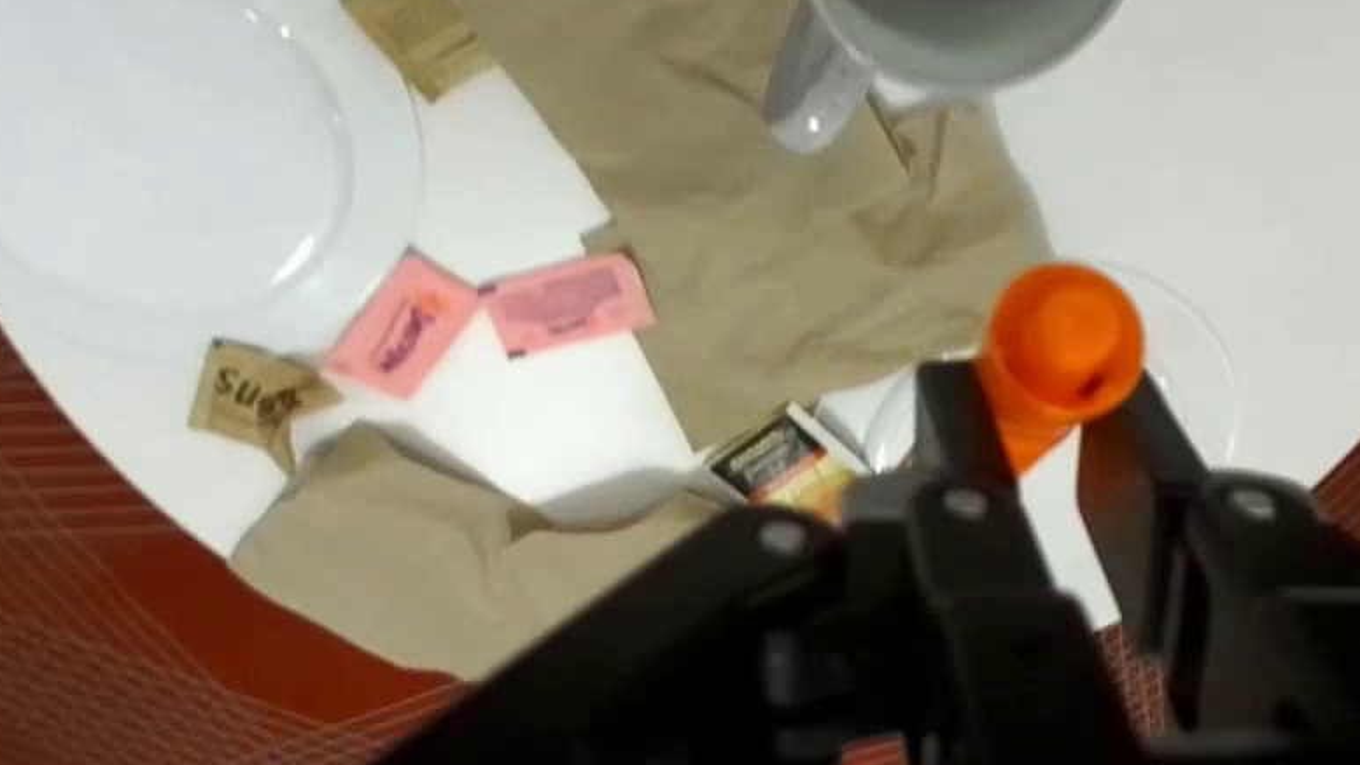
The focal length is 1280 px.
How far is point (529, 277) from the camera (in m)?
0.490
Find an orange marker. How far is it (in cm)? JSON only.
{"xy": [1061, 343], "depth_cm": 15.3}
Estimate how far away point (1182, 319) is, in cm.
52.4
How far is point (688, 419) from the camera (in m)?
0.524
